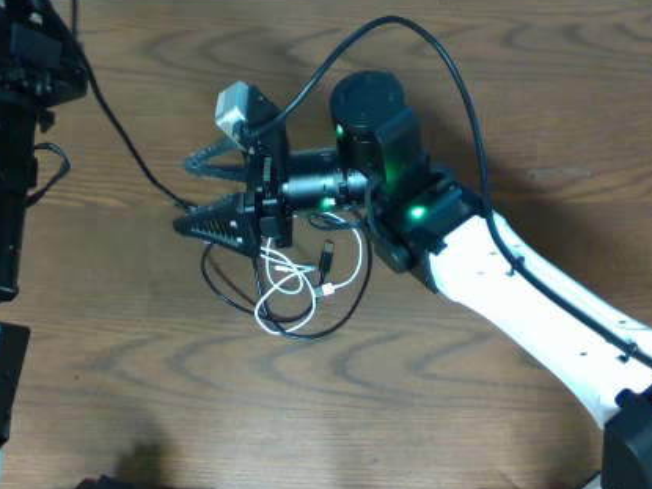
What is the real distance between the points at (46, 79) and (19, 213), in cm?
6.9
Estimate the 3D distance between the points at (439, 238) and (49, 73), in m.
0.32
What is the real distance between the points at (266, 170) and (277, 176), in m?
0.01
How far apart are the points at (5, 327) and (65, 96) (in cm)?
12.5
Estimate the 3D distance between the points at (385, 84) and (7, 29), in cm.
29.9
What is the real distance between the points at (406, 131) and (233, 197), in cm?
15.6
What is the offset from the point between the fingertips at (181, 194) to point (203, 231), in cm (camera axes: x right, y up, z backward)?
2.3, -3.5, 2.7
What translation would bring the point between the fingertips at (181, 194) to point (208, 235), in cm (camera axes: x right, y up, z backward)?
2.7, -3.8, 2.6
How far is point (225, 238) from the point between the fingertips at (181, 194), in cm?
6.5
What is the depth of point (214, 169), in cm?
68.8
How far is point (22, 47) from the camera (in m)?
0.37
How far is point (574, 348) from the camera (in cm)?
46.4
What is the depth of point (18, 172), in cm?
36.4
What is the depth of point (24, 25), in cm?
38.3
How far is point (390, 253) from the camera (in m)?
0.58
